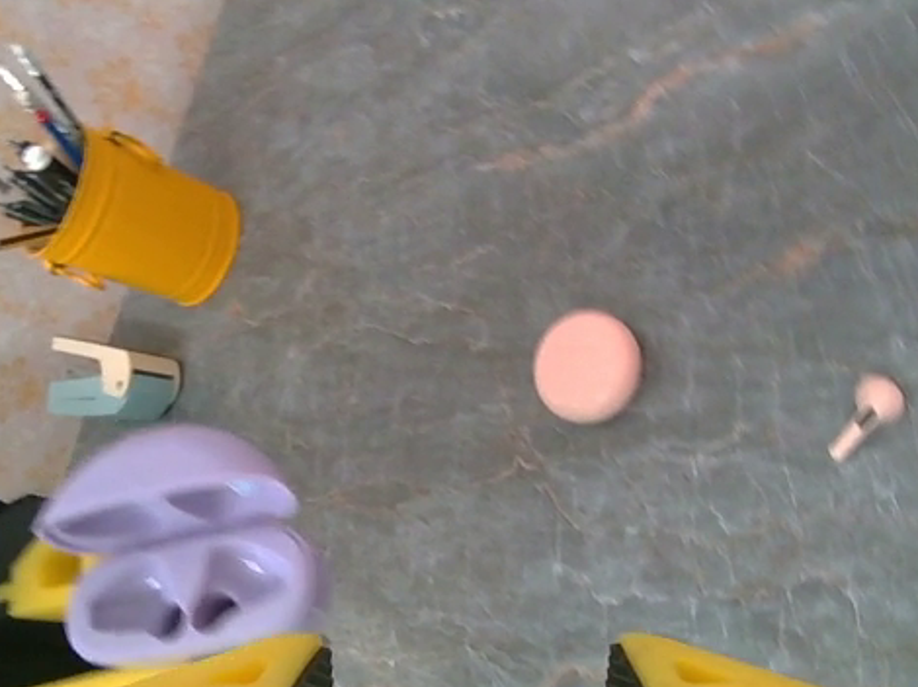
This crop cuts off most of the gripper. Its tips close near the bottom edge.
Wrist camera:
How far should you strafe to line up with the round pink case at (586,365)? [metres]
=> right: 0.051
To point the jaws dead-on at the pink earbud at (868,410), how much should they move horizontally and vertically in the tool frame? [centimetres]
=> right: 13.8; down: 5.1
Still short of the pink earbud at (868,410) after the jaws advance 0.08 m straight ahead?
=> yes
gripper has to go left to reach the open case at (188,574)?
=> yes
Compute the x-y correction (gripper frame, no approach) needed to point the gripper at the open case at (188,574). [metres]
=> left: 0.053; down: 0.023
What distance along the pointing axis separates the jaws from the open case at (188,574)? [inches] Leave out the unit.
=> 1.8
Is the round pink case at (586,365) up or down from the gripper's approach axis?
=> down
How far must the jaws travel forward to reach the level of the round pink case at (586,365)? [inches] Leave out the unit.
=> 9.0
